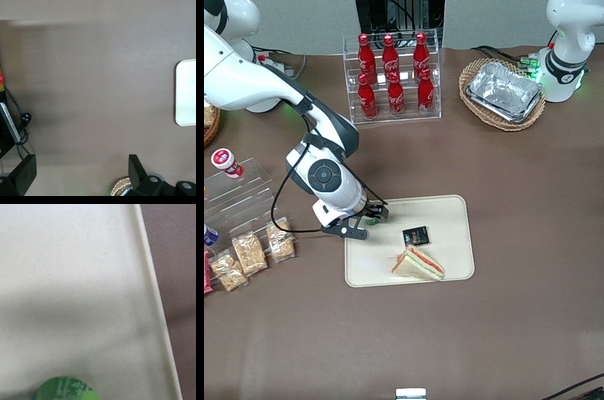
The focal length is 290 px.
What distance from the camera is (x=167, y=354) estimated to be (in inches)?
7.91

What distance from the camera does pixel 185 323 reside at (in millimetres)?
200

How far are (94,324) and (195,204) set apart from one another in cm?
9.9

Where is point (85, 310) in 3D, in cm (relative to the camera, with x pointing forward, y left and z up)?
(19.7, 0.9, -0.6)

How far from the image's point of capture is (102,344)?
0.658ft

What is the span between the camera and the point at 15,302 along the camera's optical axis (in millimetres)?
196

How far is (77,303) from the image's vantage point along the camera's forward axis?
19.7 cm

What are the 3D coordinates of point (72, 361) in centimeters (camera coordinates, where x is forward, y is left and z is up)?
(20.2, 1.8, -4.3)

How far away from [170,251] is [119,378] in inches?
3.66

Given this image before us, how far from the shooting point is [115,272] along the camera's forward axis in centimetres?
19.4

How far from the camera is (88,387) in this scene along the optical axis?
19.8 centimetres

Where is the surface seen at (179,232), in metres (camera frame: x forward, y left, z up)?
(0.192, -0.052, 0.043)

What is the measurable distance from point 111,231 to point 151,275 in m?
0.038

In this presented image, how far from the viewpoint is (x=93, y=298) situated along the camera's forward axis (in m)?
0.196

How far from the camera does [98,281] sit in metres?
0.195

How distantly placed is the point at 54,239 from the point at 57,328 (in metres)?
0.059

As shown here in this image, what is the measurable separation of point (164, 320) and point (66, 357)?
73mm

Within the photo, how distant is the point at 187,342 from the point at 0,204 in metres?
0.155
